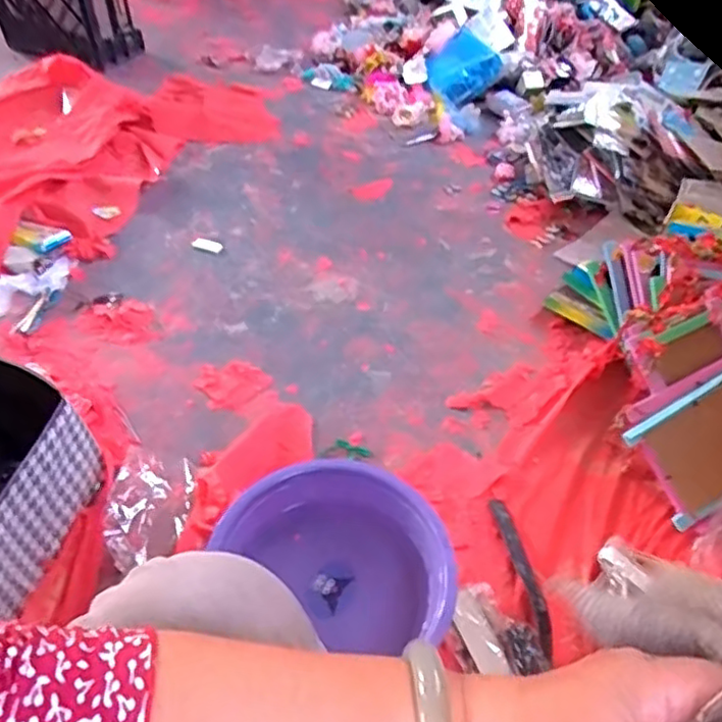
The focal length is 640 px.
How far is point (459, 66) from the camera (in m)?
1.725
